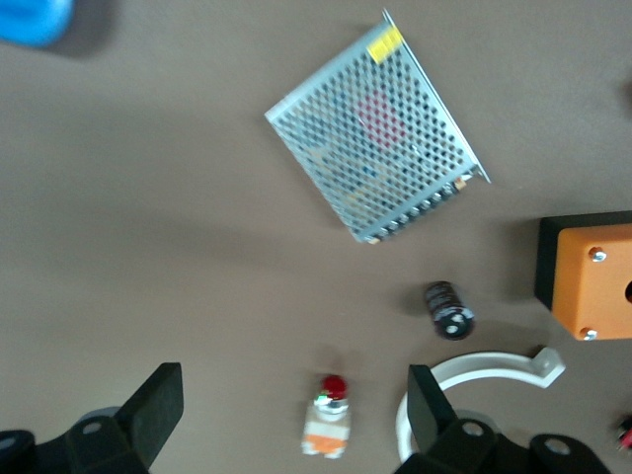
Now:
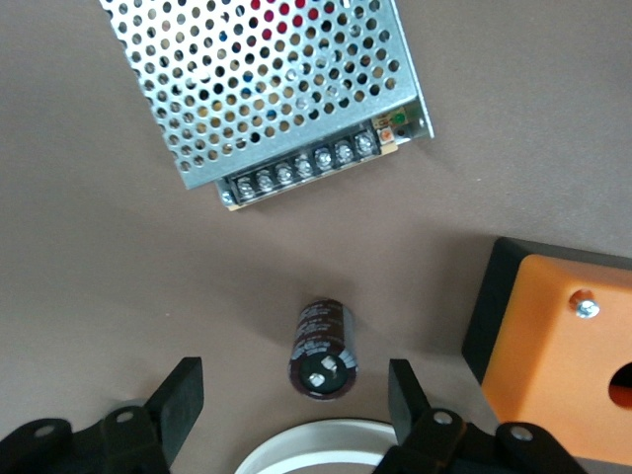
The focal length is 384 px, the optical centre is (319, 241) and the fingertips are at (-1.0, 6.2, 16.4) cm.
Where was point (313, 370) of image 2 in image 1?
[448, 324]
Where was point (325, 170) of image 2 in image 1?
[427, 209]
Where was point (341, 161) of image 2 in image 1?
[435, 202]
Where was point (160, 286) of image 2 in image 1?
[336, 299]
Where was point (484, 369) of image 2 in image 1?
[551, 302]
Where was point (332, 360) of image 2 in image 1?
[458, 316]
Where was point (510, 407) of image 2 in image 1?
[571, 319]
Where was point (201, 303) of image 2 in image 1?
[363, 302]
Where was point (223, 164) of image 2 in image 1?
[376, 224]
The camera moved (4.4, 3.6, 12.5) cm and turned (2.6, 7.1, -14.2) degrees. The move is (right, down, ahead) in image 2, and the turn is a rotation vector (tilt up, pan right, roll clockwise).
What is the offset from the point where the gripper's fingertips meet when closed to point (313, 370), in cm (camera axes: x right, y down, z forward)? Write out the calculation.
Match in image 1: (448, 324)
Lens distortion: small
Corrected for the turn = (448, 324) rotated by (-2.6, -7.1, 14.2) degrees = (373, 362)
Shift in x = 373 − 313 = 60 px
Pixels from centre = 373 − 319 = 54 px
Depth = (focal length × move right − pixels from centre × move ahead) ÷ shift = (384 × 4.4 − 54 × 12.5) ÷ 60 = (1689.6 − 675) ÷ 60 = 1014.6 ÷ 60 = 16.9 cm
Right of the camera = (x − centre x) × depth ÷ focal length = (313 − 319) × 16.9 ÷ 384 = -0.3 cm
Down from the camera = (y − centre y) × depth ÷ focal length = (370 − 241) × 16.9 ÷ 384 = 5.7 cm
Offset = (right, down, depth) − fingertips = (-0.3, 5.7, 16.9) − (-1.0, 6.2, 16.4) = (0.7, -0.5, 0.5) cm
Between the fingers? maybe
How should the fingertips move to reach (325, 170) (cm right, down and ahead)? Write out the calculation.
Match in image 1: (427, 209)
Lens distortion: small
Corrected for the turn = (427, 209) rotated by (-2.6, -7.1, 14.2) degrees = (380, 248)
Shift in y = 248 − 170 = 78 px
Pixels from centre = 248 − 241 = 7 px
Depth = (focal length × move down − pixels from centre × move ahead) ÷ shift = (384 × 3.6 − 7 × 12.5) ÷ 78 = (1382.4 − 87.5) ÷ 78 = 1294.9 ÷ 78 = 16.6 cm
Right of the camera = (x − centre x) × depth ÷ focal length = (325 − 319) × 16.6 ÷ 384 = 0.3 cm
Down from the camera = (y − centre y) × depth ÷ focal length = (170 − 241) × 16.6 ÷ 384 = -3.1 cm
Offset = (right, down, depth) − fingertips = (0.3, -3.1, 16.6) − (-1.0, 6.2, 16.4) = (1.3, -9.3, 0.2) cm
Between the fingers? no
